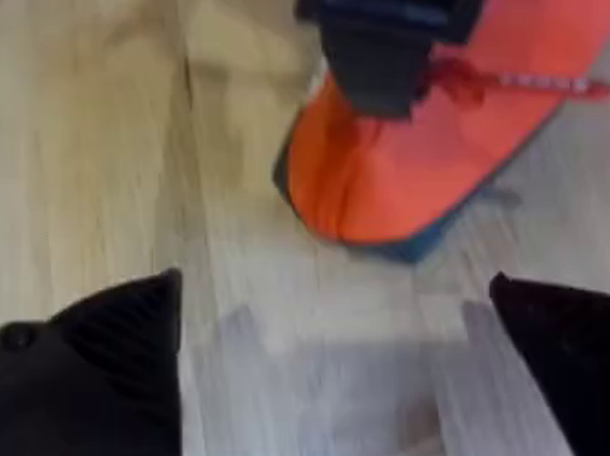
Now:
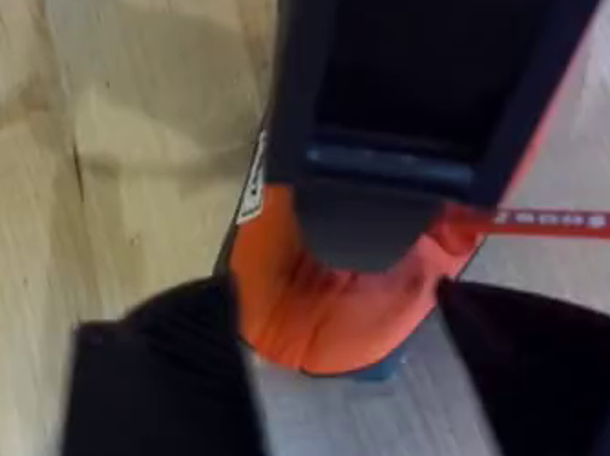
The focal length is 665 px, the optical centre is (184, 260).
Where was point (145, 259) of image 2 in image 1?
[243, 160]
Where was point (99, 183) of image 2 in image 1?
[206, 91]
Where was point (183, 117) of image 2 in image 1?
[285, 32]
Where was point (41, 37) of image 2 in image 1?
out of view
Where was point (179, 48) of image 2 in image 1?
out of view
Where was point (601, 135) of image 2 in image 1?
out of view
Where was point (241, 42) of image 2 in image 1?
out of view
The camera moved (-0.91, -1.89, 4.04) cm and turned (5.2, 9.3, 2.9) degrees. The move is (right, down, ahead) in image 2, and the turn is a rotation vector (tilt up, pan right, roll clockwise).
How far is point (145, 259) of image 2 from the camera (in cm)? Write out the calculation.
In image 1: (243, 160)
Lens distortion: small
With the camera's turn undone = (243, 160) rotated by (-5.2, -9.3, -2.9) degrees = (131, 221)
Disparity in y = 221 - 259 = -38 px
Pixels from centre = 221 - 260 = -39 px
Depth = (focal length * move down - pixels from centre * move ahead) / disparity = (665 * (-1.89) - (-39) * 4.04) / (-38) = (-1256.85 - (-157.56)) / (-38) = -1099.29 / (-38) = 28.9 cm
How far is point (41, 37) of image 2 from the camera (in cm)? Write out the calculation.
In image 1: out of view, so can't triangulate
Estimated depth ~ 33.6 cm
